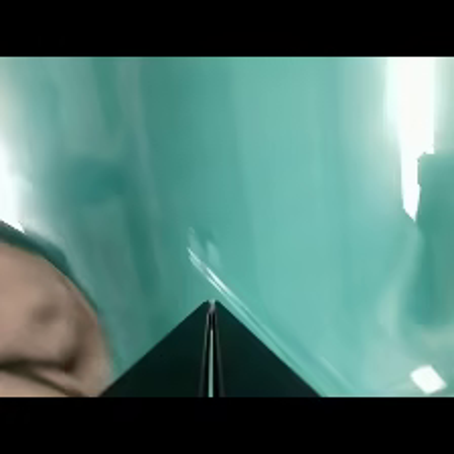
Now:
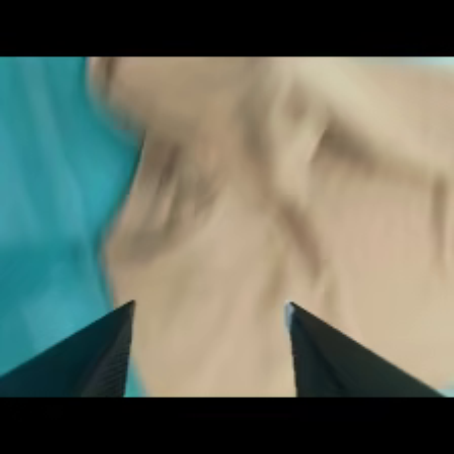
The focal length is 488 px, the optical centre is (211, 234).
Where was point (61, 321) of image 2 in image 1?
out of view
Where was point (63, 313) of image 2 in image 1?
out of view
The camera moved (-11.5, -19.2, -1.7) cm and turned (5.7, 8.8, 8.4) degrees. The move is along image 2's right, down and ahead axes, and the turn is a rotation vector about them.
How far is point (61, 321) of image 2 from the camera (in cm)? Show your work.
Same point in image 1: out of view, so can't triangulate
Depth ~ 28.7 cm
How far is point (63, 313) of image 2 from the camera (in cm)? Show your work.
Same point in image 1: out of view, so can't triangulate
Depth ~ 28.7 cm
